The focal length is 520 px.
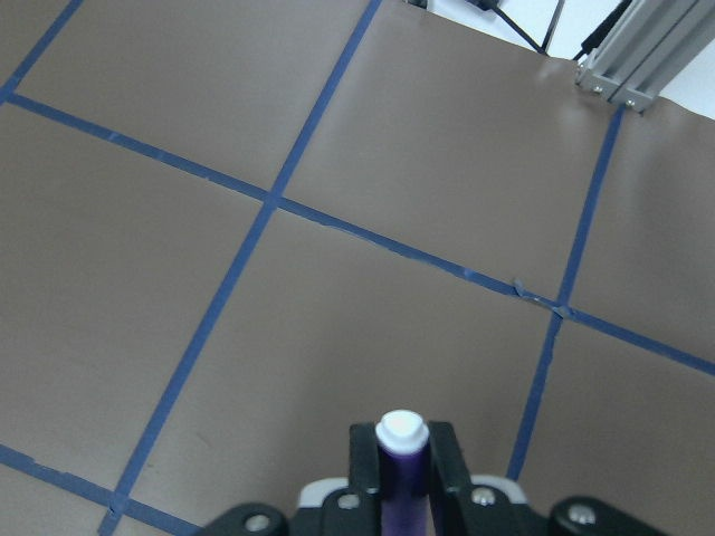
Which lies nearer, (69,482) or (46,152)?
(69,482)

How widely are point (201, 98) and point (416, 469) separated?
38.7cm

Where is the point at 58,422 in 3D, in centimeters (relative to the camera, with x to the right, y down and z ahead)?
(-20.5, 10.5, 34.8)

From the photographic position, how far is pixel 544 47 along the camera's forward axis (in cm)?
49.0

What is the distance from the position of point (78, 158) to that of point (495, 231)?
0.34 m

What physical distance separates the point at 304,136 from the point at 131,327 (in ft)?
0.67

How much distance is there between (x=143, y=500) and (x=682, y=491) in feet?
1.23

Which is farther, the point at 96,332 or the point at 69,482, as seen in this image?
the point at 96,332

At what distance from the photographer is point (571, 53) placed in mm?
492

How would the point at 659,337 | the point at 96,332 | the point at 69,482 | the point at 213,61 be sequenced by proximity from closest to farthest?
the point at 69,482
the point at 96,332
the point at 659,337
the point at 213,61

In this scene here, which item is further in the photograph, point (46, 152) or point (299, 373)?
point (46, 152)

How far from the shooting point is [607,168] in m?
0.45

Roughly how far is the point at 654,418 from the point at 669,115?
0.905 feet

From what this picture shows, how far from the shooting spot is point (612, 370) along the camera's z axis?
39.4 centimetres

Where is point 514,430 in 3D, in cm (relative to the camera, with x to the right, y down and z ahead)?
(11.0, 11.8, 37.3)

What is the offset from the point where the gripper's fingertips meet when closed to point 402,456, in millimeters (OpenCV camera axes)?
(-1, -9, -25)

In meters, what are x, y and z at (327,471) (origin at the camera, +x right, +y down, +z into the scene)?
(-0.024, 0.140, 0.353)

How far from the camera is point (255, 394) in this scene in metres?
0.36

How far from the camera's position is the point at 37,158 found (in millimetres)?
406

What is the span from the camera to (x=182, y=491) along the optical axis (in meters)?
0.34

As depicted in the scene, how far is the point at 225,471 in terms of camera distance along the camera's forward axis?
0.35 m

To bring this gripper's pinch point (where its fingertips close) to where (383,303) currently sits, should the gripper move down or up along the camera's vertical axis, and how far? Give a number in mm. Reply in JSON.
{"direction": "up", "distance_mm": 31}

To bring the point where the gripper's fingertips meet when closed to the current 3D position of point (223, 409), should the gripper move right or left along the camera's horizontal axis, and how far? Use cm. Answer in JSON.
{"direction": "left", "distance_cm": 10.8}

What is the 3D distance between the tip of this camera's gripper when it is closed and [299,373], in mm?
220

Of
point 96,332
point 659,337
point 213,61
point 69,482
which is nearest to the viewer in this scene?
point 69,482

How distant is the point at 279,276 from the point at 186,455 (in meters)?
0.14

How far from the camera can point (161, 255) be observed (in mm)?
391
